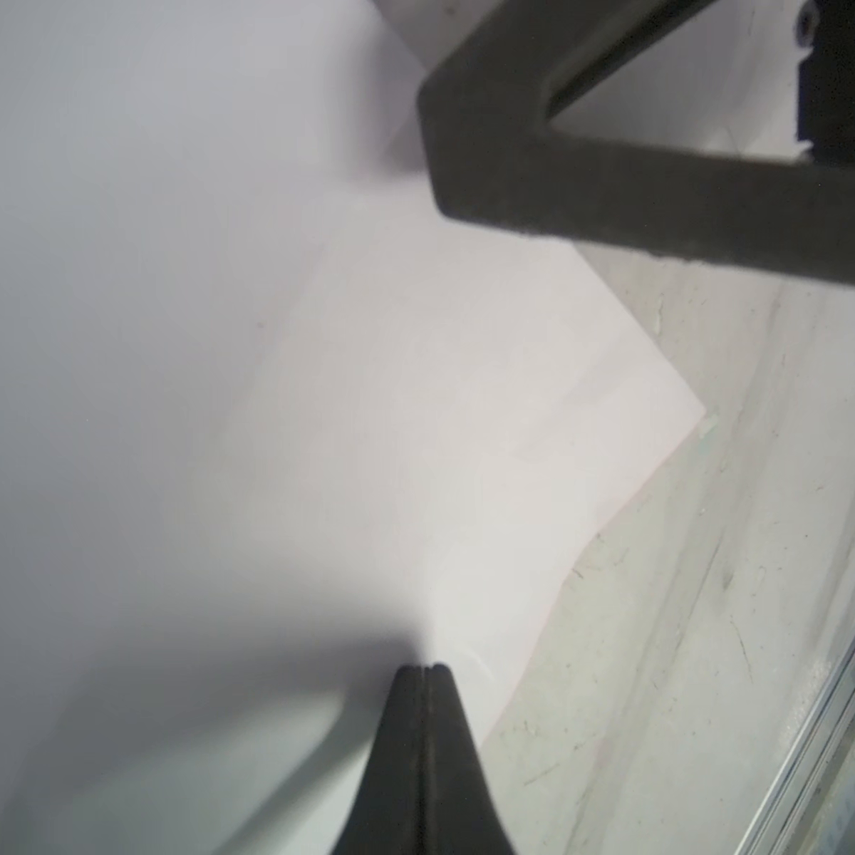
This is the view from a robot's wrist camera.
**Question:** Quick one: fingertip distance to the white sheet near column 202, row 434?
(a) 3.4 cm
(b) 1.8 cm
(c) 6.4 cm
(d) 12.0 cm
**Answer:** (c)

